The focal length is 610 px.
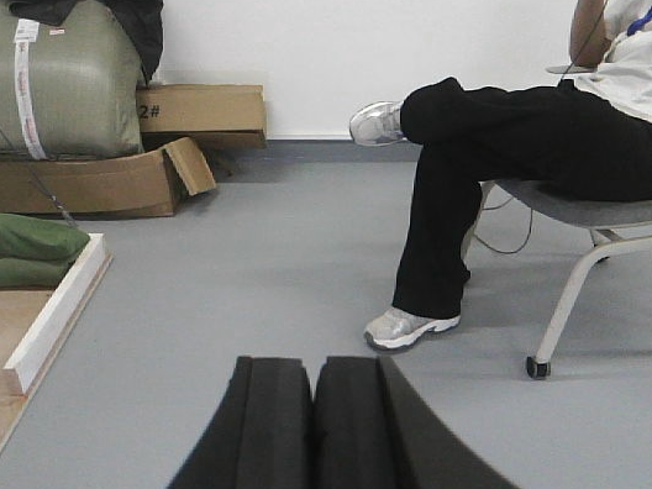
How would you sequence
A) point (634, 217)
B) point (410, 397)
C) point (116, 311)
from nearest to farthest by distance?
point (410, 397) < point (634, 217) < point (116, 311)

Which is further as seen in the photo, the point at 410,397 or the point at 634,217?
the point at 634,217

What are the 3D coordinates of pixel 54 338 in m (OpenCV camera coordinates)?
(-0.687, 0.240, 1.551)

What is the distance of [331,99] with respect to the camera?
2.618 m

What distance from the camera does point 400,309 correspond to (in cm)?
159.2

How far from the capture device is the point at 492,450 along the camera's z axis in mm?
1284

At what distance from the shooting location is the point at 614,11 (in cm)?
155.6

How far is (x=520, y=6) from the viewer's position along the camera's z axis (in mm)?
2438

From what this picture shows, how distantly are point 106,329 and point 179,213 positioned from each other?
2.417ft

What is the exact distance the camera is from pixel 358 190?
2488 mm

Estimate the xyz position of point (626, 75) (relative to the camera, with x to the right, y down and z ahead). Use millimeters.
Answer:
(659, -370, 1366)

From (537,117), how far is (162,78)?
72.88 inches

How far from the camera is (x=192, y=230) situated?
7.088 feet

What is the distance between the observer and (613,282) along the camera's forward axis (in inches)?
73.97

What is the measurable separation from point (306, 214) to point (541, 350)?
108.0cm

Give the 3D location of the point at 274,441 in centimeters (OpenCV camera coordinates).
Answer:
(-0.8, 3.0, 9.5)

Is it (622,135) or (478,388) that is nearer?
(622,135)

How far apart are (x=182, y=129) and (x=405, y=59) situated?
0.957 meters

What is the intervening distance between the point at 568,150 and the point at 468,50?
1.495 m

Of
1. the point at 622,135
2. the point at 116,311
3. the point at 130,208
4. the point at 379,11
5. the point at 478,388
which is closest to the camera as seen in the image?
the point at 622,135

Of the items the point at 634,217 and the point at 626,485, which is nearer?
the point at 626,485

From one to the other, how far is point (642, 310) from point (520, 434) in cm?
66.1

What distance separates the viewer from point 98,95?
6.706 ft
